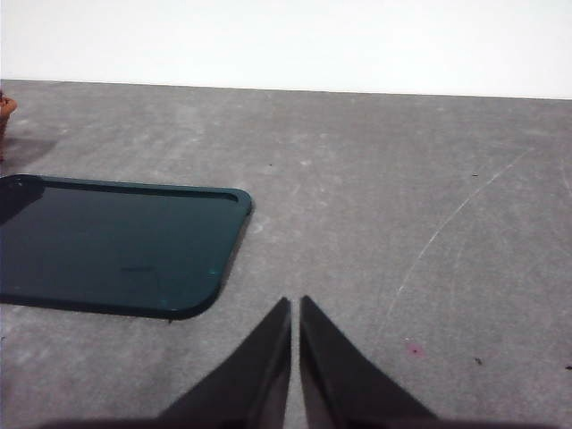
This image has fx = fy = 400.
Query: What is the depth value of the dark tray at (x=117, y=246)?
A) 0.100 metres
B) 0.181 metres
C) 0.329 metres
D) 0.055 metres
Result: C
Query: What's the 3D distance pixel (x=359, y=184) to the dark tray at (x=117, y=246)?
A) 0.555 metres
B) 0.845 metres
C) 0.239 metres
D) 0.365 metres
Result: C
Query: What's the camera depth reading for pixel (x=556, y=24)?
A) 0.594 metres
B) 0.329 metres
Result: A
